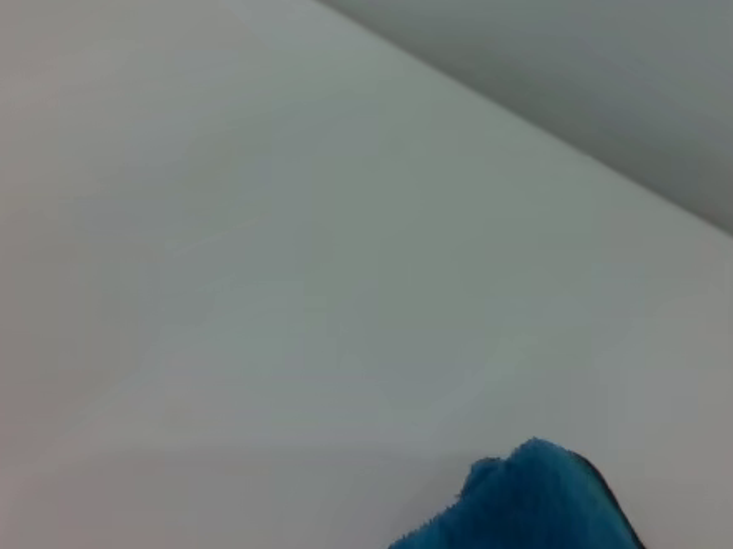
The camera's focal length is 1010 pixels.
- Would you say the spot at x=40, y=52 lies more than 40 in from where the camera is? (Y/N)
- N
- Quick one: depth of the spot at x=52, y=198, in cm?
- 32.9 cm
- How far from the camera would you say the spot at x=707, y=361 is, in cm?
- 31.2 cm
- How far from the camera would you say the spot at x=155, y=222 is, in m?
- 0.326 m
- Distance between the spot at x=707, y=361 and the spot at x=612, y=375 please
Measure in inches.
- 1.3 in
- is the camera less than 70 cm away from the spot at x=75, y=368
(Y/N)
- Y
